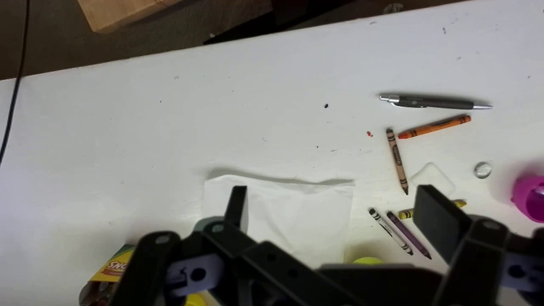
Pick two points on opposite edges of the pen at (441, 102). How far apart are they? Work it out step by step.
Real size: about 12.6 cm
Opposite edges: (381, 100), (484, 104)
Apparent size = sqrt((484 - 381)^2 + (104 - 100)^2) = 103 px
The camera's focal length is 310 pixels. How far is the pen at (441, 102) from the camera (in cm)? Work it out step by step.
Distance = focal length * real size / apparent size = 310 * 12.6 / 103 = 37.9 cm
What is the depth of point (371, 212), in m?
0.425
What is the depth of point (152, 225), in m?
0.452
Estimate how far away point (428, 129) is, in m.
0.389
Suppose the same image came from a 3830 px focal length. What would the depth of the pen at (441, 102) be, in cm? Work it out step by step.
Distance = focal length * real size / apparent size = 3830 * 12.6 / 103 = 468.5 cm
